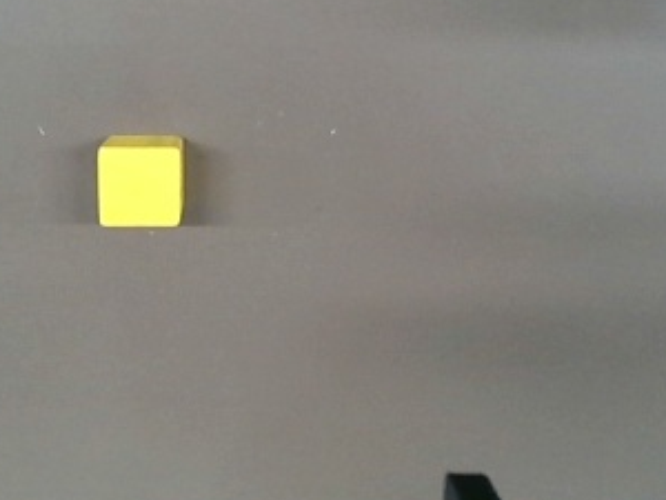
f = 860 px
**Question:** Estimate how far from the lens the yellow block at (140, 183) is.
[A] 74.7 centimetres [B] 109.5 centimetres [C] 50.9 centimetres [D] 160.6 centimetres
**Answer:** [C]

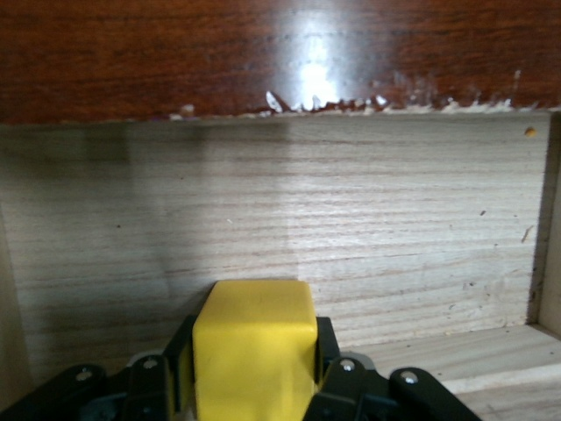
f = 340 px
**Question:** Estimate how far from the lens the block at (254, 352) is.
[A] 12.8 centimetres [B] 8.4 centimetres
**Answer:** [A]

